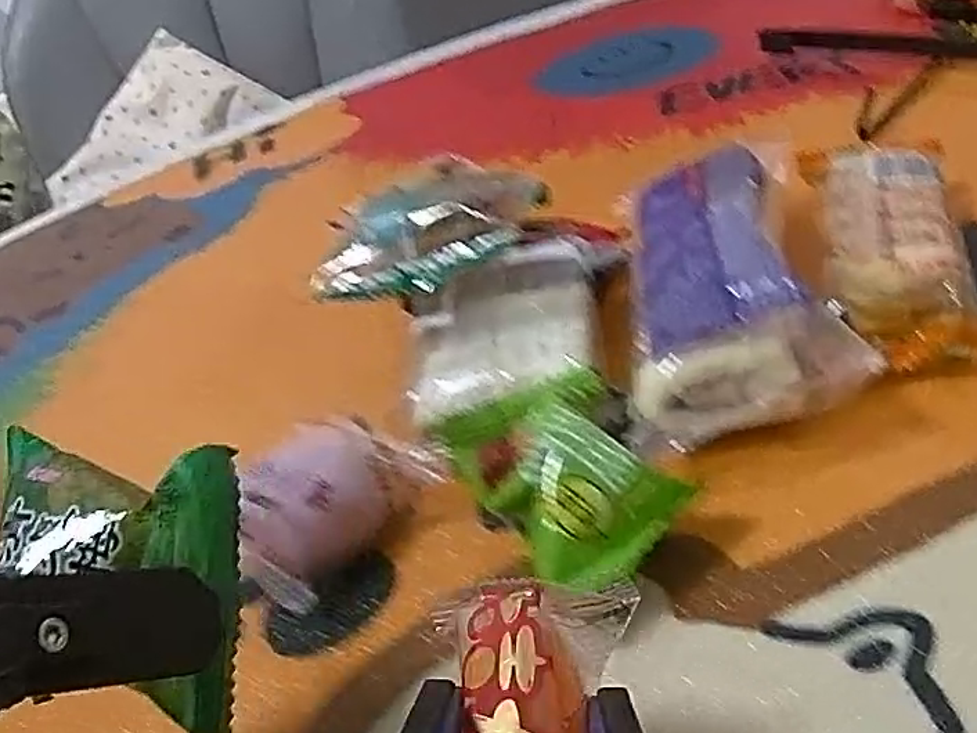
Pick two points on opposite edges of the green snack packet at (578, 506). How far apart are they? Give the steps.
Real span ~ 3.6 cm
Edges: (512, 464), (648, 551)
Span in pixels = sqrt((648 - 512)**2 + (551 - 464)**2) = 161 px
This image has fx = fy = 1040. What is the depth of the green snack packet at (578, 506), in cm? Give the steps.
Distance from the camera = focal length * real span / span in pixels = 1040 * 3.6 / 161 = 23.3 cm
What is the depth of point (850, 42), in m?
0.428
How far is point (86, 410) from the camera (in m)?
0.377
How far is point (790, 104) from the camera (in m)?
0.410
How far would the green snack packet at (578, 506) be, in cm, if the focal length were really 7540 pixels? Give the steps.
Distance from the camera = focal length * real span / span in pixels = 7540 * 3.6 / 161 = 168.6 cm
